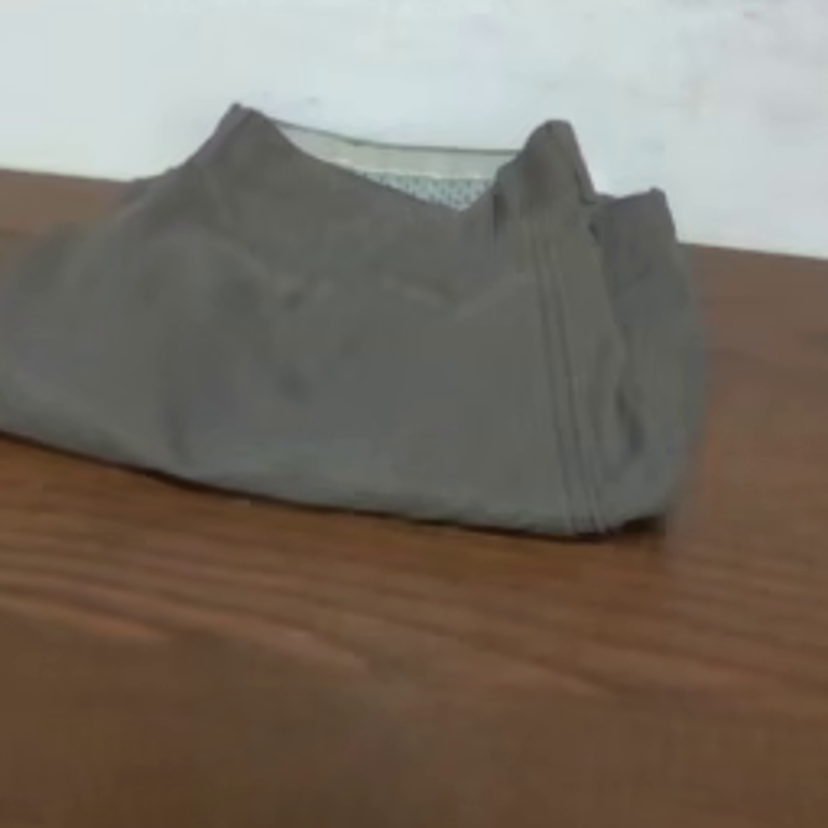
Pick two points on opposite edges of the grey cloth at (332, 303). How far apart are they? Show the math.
True size ≈ 29.7 cm
Edge pixels: (1, 267), (698, 344)
Size in the image = √((698 - 1)² + (344 - 267)²) = 701 px
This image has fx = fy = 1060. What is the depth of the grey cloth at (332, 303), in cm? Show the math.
Depth = focal length × true size / size in the image = 1060 × 29.7 / 701 = 44.9 cm
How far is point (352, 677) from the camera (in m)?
0.313
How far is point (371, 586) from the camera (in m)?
0.346
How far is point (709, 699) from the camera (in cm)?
31.8
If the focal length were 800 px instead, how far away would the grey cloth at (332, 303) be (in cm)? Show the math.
Depth = focal length × true size / size in the image = 800 × 29.7 / 701 = 33.9 cm
